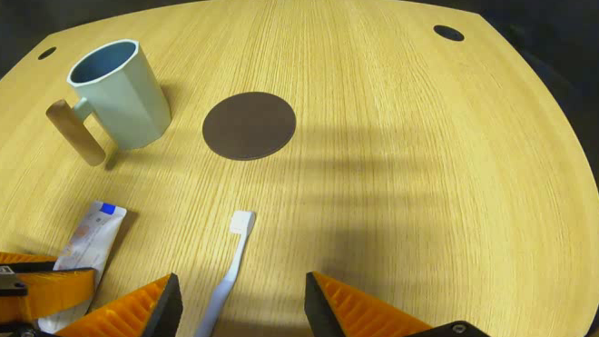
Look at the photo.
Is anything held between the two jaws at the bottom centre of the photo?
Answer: No, nothing is gripped
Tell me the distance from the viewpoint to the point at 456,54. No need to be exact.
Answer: 32 centimeters
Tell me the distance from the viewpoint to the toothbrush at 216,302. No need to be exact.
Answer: 15 centimeters
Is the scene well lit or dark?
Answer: Well lit
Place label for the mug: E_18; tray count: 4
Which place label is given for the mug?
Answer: The place label given for the mug is E_18.
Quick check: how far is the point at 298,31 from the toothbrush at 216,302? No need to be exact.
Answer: 35 centimeters
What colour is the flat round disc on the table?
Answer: Dark brown
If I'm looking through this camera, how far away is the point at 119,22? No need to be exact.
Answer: 42 centimeters
